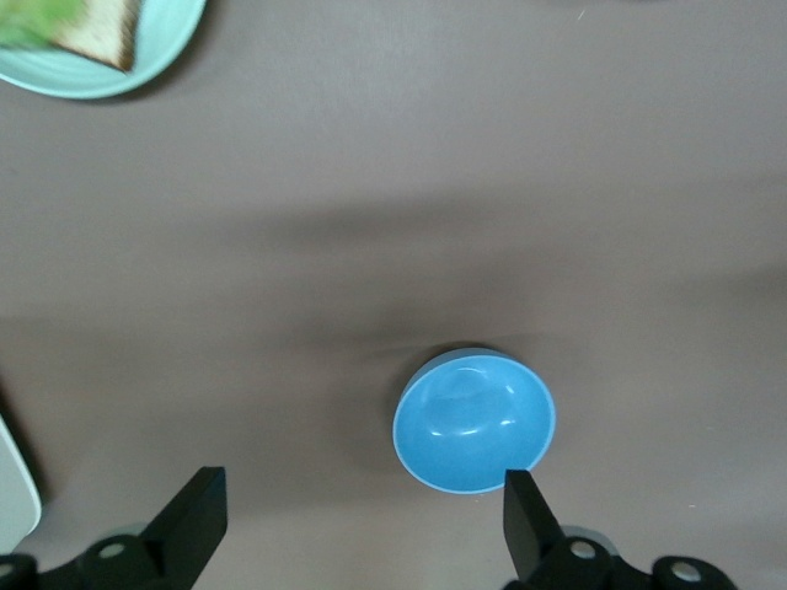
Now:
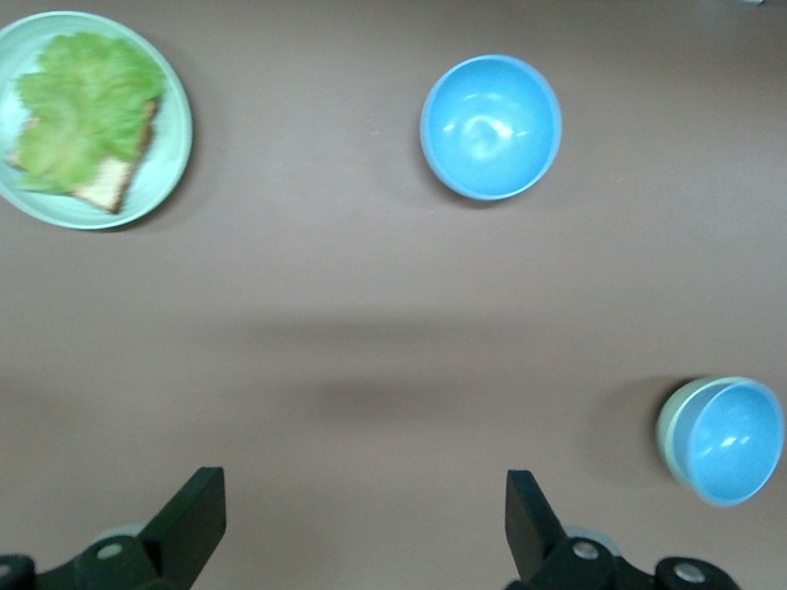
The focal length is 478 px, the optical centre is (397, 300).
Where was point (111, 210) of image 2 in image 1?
[119, 66]
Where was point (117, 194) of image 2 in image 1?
[122, 38]
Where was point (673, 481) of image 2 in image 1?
out of view
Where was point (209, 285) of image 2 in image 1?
[273, 165]
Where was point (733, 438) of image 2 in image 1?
out of view
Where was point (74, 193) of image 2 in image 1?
[61, 42]
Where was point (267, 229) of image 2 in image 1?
[343, 72]
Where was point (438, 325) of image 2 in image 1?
[588, 188]
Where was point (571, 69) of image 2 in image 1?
out of view
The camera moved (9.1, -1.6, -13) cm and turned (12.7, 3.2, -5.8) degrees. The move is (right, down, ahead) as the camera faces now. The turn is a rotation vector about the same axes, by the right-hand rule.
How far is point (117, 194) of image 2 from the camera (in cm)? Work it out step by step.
In image 1: (122, 38)
Lens distortion: small
With the camera's turn undone = (122, 38) rotated by (-12.7, -3.2, 5.8) degrees = (135, 132)
Shift in y = 132 - 194 = -62 px
Pixels from centre = 132 - 300 = -168 px
Depth = (focal length · move down - pixels from centre · move ahead) / shift = (478 · (-1.6) - (-168) · (-13)) / (-62) = (-764.8 - 2184) / (-62) = -2948.8 / (-62) = 47.6 cm
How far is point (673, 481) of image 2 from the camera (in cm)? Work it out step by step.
In image 1: out of view, so can't triangulate
Estimated depth ≈ 58.1 cm
